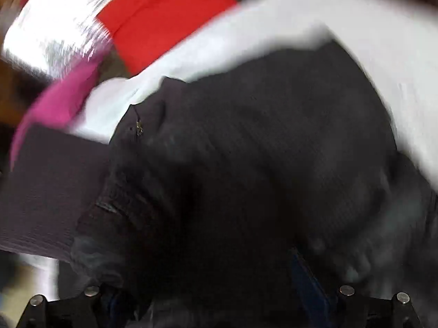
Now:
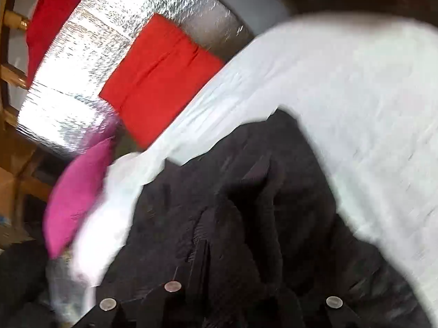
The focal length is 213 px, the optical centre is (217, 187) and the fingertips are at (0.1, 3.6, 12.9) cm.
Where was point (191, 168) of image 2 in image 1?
[199, 86]
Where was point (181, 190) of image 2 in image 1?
[182, 107]
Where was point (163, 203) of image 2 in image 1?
[157, 119]
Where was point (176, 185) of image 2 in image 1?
[175, 103]
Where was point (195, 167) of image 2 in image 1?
[204, 85]
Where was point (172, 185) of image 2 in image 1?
[170, 103]
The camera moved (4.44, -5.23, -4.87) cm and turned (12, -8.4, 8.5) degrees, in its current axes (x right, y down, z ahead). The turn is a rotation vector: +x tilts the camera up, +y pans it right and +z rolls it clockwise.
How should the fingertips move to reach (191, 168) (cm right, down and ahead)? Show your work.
Same point in image 1: (199, 86)
Lens distortion: too large to triangulate
Estimated depth ≈ 34.0 cm
Right of the camera = (x - centre x) · depth / focal length = (191 - 217) · 34.0 / 213 = -4.2 cm
Down from the camera = (y - centre y) · depth / focal length = (168 - 187) · 34.0 / 213 = -3.0 cm
Offset = (right, down, depth) - fingertips = (-4.2, -3.0, 34.0) - (0.1, 3.6, 12.9) = (-4.3, -6.6, 21.1) cm
Between the fingers? no
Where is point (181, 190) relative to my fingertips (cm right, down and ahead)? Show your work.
Same point in image 1: (182, 107)
Lens distortion: too large to triangulate
Estimated depth ≈ 33.1 cm
Right of the camera = (x - centre x) · depth / focal length = (181 - 217) · 33.1 / 213 = -5.6 cm
Down from the camera = (y - centre y) · depth / focal length = (190 - 187) · 33.1 / 213 = 0.5 cm
Offset = (right, down, depth) - fingertips = (-5.6, 0.5, 33.1) - (0.1, 3.6, 12.9) = (-5.7, -3.1, 20.2) cm
Between the fingers? no
